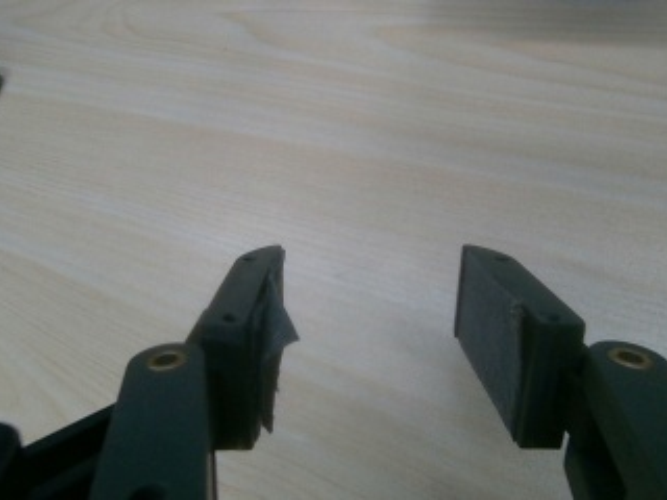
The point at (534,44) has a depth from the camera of seventeen centimetres.
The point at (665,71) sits fifteen centimetres from the camera.
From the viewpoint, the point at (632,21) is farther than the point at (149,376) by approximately ten centimetres.
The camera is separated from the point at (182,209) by eighteen centimetres.
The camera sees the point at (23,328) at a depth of seventeen centimetres.
